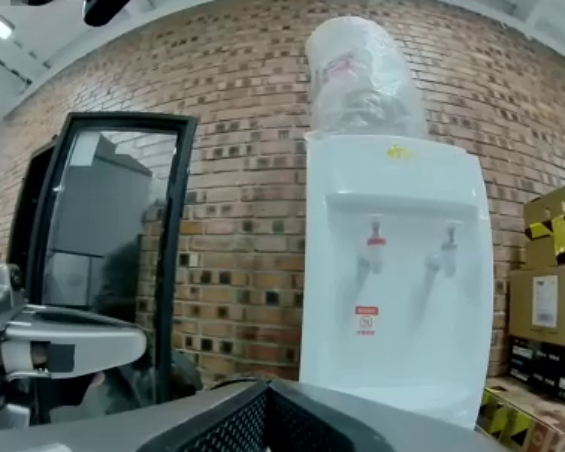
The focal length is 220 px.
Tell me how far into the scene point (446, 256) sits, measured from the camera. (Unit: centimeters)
Point (446, 256) sits about 27.6 centimeters away.

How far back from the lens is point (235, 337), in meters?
It's about 0.675 meters away.

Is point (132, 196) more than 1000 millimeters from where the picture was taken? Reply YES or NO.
NO

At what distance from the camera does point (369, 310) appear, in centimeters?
The depth is 30.4 centimeters.

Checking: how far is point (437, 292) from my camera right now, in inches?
Its depth is about 11.8 inches.

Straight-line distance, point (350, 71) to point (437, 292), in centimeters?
That's roughly 44.9 centimeters.

